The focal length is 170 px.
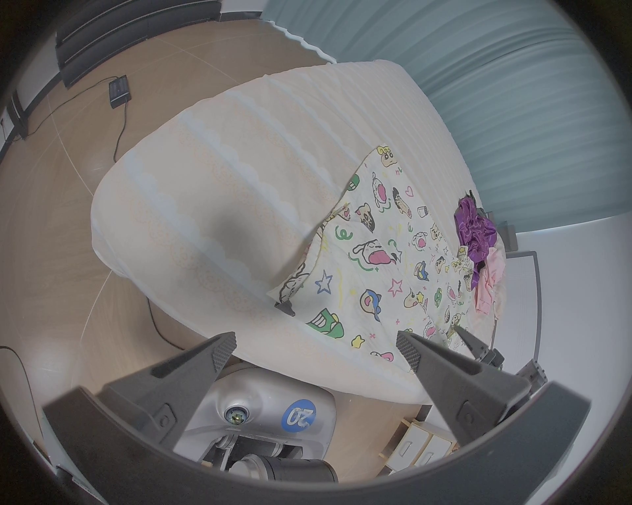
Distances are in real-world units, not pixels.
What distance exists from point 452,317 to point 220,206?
0.528 metres

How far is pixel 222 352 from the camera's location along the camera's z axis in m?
0.075

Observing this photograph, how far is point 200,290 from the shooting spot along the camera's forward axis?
0.415 ft

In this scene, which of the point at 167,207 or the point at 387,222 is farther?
the point at 387,222

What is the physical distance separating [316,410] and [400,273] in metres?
0.407

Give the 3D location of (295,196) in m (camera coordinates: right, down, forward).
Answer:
(-0.022, -0.062, 0.181)

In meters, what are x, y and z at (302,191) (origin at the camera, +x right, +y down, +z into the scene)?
(-0.014, -0.069, 0.187)

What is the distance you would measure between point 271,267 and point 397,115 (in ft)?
1.781

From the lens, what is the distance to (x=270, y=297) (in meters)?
0.153

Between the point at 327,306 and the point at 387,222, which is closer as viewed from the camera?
the point at 327,306

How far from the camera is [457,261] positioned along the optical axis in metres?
0.389

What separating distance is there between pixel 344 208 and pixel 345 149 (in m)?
0.112

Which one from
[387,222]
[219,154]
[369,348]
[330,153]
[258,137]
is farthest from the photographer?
[387,222]

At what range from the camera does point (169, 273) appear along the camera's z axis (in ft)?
0.379

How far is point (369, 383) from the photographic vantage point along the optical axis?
0.210 meters

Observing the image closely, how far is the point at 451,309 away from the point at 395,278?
30.1 centimetres

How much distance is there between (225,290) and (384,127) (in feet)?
1.428

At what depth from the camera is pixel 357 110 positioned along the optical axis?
279 mm

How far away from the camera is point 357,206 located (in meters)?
0.223

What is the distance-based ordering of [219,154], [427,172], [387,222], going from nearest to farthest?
1. [219,154]
2. [387,222]
3. [427,172]

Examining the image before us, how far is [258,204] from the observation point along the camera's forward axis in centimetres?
15.9

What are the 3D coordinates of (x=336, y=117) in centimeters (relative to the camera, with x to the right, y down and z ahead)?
(3.6, -22.8, 24.1)

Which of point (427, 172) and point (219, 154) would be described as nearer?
point (219, 154)
